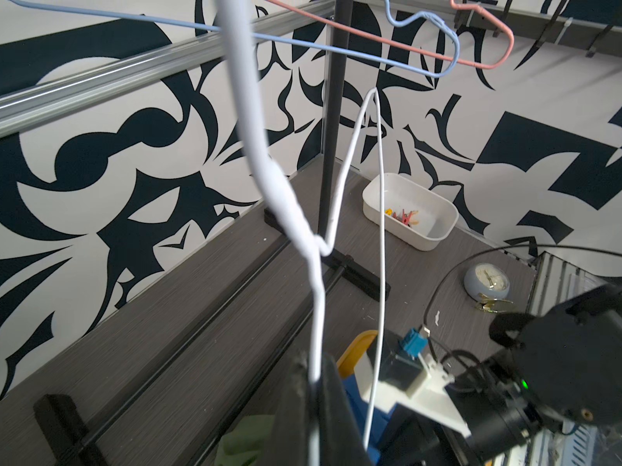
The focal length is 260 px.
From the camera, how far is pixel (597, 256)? Around 25.5in.
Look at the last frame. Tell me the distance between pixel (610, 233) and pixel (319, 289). That's roughly 33.8in.
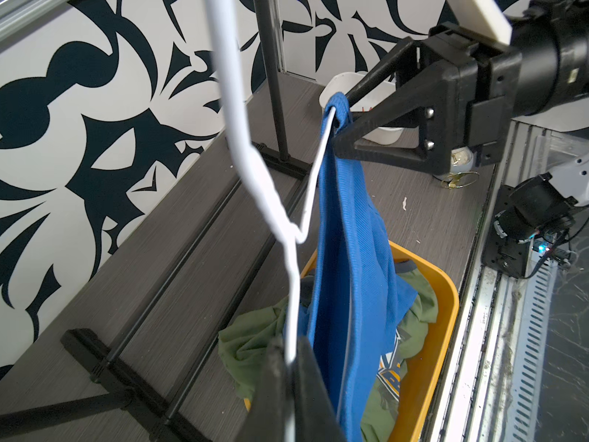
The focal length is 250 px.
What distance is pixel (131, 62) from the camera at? Its depth is about 18.7in.
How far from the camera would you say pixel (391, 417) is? Roughly 14.7in from the viewpoint.
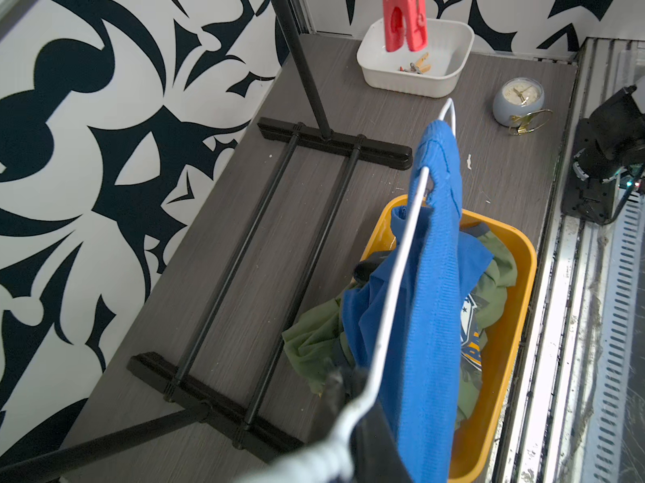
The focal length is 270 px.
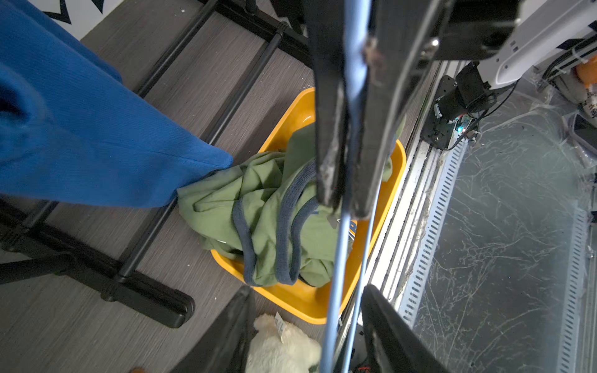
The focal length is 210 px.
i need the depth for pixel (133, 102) Around 6.0in.
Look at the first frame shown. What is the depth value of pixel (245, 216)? I'd estimate 29.3in.
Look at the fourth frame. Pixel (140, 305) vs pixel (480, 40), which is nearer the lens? Going with pixel (480, 40).
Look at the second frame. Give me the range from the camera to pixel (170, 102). That's 22.9in.
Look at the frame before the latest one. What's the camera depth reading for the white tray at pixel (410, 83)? Its depth is about 23.1in.
